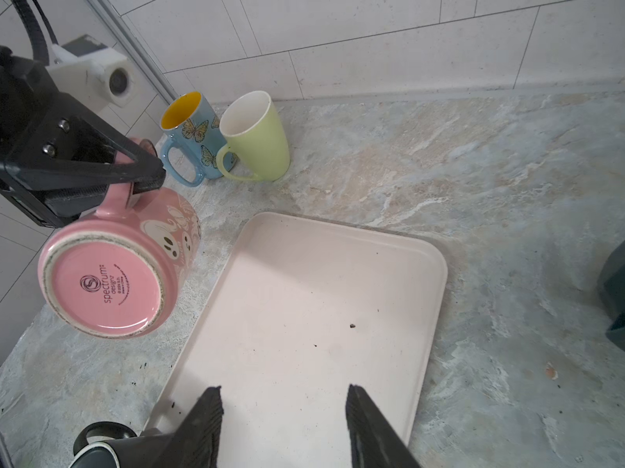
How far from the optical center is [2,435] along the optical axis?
0.355 metres

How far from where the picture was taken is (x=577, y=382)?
0.733 feet

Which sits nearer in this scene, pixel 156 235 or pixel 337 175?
pixel 156 235

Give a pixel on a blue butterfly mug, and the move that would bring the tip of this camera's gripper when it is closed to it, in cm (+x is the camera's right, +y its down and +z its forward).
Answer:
[191,137], offset (-18.6, -20.1, 32.5)

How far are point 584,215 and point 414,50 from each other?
287 mm

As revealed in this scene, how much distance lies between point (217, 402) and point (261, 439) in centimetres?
23.2

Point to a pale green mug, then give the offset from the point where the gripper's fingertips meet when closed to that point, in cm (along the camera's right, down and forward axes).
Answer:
[258, 137], offset (-6.6, -17.9, 27.3)

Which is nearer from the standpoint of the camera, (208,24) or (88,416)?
(88,416)

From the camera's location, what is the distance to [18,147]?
143 mm

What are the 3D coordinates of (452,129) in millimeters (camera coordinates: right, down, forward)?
(180, -127, 380)

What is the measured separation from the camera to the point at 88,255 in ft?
0.481

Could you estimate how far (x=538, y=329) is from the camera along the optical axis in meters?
0.247

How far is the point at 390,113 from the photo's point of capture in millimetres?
431

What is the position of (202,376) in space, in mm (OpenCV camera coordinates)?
(-140, 169, 307)

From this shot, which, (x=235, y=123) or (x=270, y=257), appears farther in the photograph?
(x=235, y=123)

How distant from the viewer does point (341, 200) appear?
1.241 ft

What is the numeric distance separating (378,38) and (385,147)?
15.5cm

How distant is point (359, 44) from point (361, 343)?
16.25 inches

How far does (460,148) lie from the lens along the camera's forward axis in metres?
0.362
